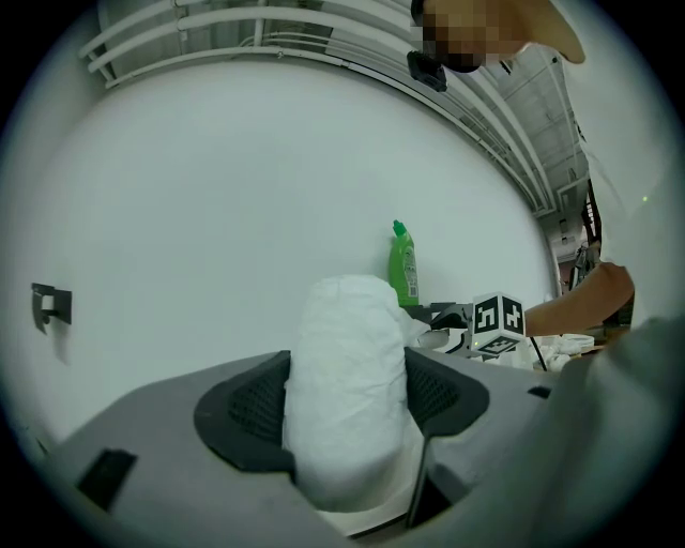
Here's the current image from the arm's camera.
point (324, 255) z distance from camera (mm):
376
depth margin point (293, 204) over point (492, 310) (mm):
182
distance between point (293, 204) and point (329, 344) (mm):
381
